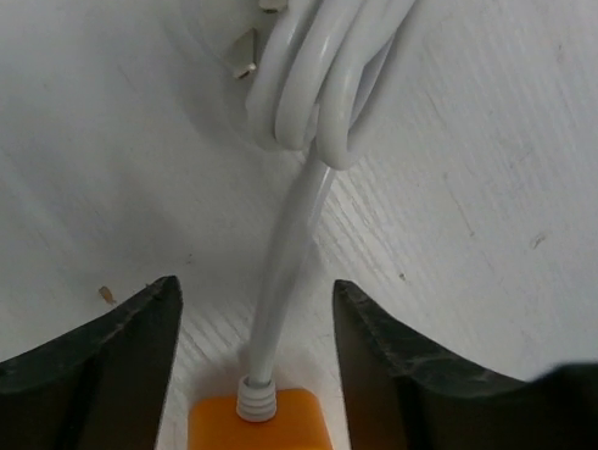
The distance between the lens and the surface at column 166, row 240 is 15.5 centimeters.
Behind the surface at column 412, row 415, at a greater camera distance, sits the surface at column 278, row 400, by 10.4 centimeters.
The surface at column 485, row 35 sits 15.7 centimeters from the camera.
Between the surface at column 365, row 362 and the surface at column 404, row 103, the one more in the foreground is the surface at column 365, row 362.
Relative to the camera, the surface at column 478, row 334 sits at a depth of 18.5 centimeters.
